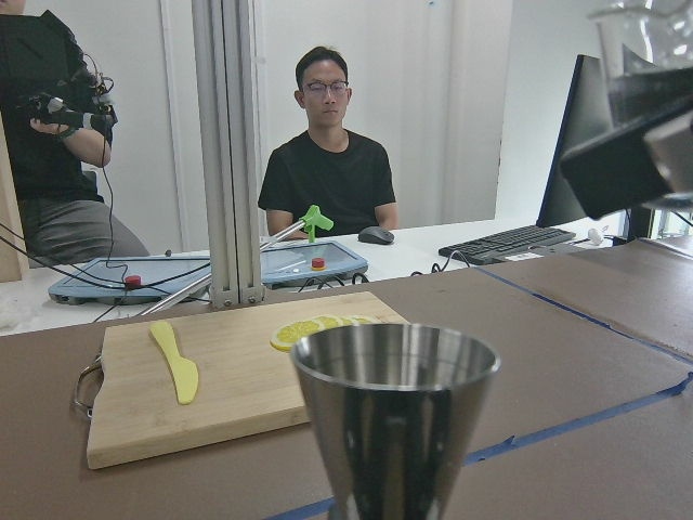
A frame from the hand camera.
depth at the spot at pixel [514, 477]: 36.3 cm
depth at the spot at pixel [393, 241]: 144.0 cm
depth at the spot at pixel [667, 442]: 40.0 cm
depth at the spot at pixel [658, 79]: 17.3 cm
